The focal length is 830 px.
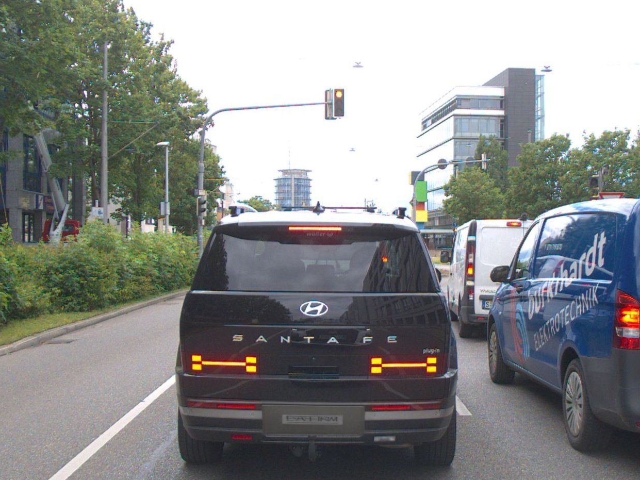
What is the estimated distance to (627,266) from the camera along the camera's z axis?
220 inches

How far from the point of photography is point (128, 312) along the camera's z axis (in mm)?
19341

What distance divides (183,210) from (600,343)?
7037 centimetres

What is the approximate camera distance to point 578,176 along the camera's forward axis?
193 ft

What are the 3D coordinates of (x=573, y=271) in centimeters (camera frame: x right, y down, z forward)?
(209, 25, 682)

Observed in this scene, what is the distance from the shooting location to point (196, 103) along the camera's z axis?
56.9 metres

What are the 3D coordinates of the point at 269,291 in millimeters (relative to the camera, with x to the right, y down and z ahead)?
(-294, 288, 4923)

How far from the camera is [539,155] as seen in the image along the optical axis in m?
66.7

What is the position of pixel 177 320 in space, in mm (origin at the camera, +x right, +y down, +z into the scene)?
(-2950, 1589, 17365)

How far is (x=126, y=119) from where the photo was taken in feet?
137

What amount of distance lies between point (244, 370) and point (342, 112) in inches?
928

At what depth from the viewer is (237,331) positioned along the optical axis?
4.92 metres

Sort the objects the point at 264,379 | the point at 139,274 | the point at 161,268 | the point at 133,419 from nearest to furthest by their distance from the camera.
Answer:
the point at 264,379
the point at 133,419
the point at 139,274
the point at 161,268

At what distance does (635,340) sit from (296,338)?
7.69ft

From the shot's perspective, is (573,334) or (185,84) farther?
(185,84)

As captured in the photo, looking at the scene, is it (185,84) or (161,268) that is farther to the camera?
(185,84)

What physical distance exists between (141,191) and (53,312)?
3496cm

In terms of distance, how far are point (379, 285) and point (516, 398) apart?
4.12 metres

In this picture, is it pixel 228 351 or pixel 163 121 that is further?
pixel 163 121

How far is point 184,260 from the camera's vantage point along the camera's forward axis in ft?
83.4

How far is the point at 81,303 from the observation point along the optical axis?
17655mm

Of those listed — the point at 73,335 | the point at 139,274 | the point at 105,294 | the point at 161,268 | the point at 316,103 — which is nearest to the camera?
the point at 73,335

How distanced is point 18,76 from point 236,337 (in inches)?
933
